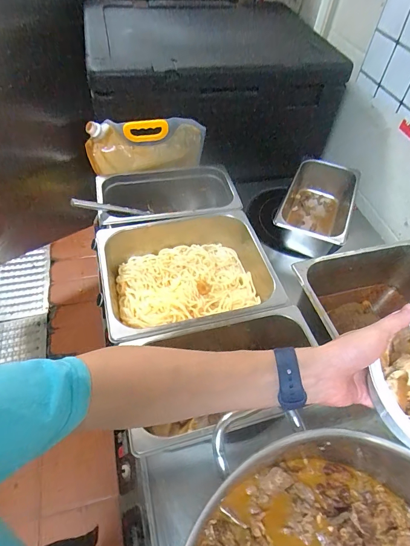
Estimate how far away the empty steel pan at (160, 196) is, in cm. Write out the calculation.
Endpoints: (97, 201), (234, 186)
True span ≈ 33.8 cm
Span in the image = √((234 - 97)² + (201 - 186)²) = 138 px
Focal length ≈ 340 px
Depth = focal length · true span / span in the image = 340 · 33.8 / 138 = 83.3 cm
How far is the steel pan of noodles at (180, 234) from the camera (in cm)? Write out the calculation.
Endpoints: (101, 288), (267, 256)
True span ≈ 34.5 cm
Span in the image = √((267 - 101)² + (288 - 256)²) = 169 px
Depth = focal length · true span / span in the image = 340 · 34.5 / 169 = 69.4 cm
